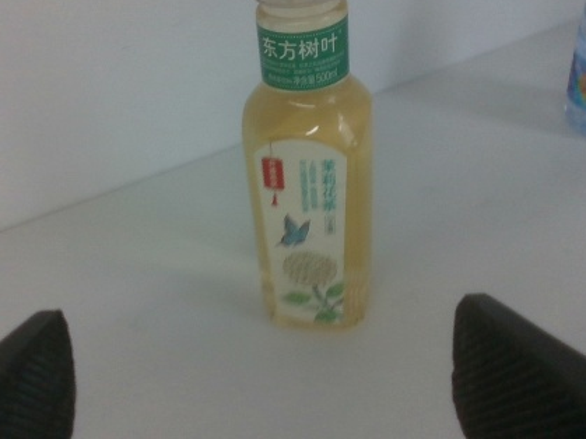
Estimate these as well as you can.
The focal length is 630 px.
Question: Along the approach axis only, how far from the fingertips to the bottle at <306, 109>?
Answer: Approximately 173 millimeters.

Question: For alignment with the bottle at <306, 109>, how should the TCP move across and up or down in its own frame?
Answer: About 24 millimeters right and 4 millimeters up.

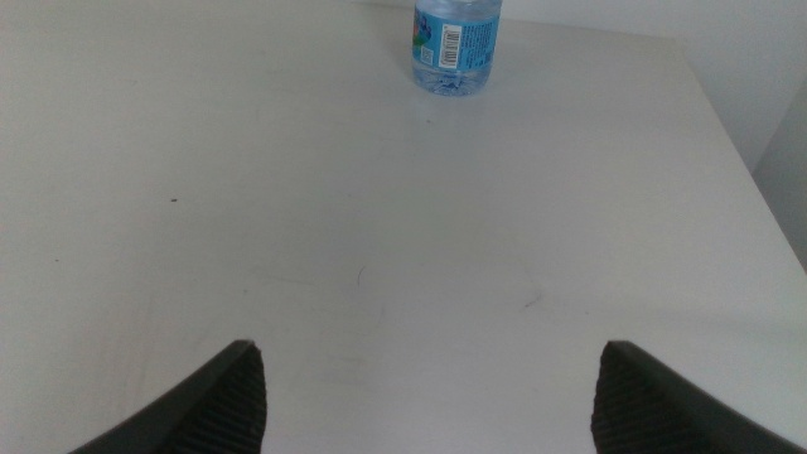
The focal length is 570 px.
Question: Along the approach axis only, how far from the fingertips to the bottle?
Answer: Approximately 361 millimeters.

Question: For alignment with the bottle, how should the TCP move across and up or down in its own frame?
Answer: About 31 millimeters right and 65 millimeters up.

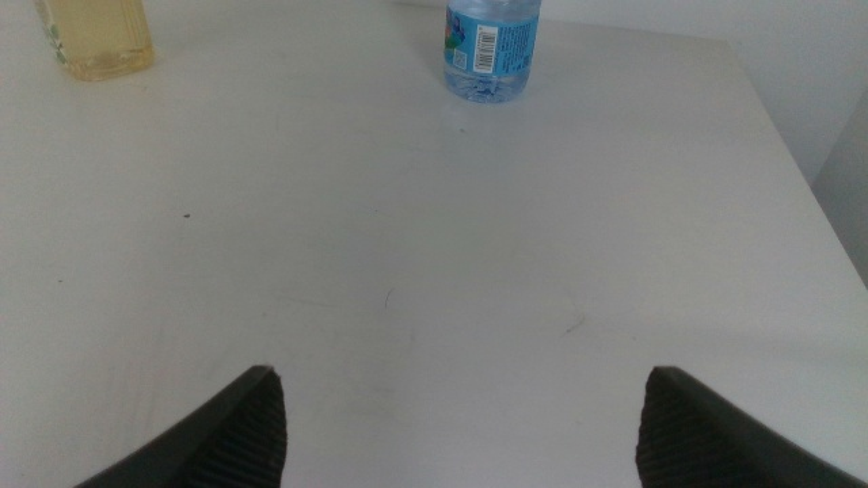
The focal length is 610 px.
Question: Along the approach axis only, how far from the fingertips to the bottle at <490, 25>?
Answer: Approximately 356 millimeters.

Question: For alignment with the bottle at <490, 25>, how should the TCP move across and up or down in its own frame?
Answer: About 31 millimeters right and 65 millimeters up.

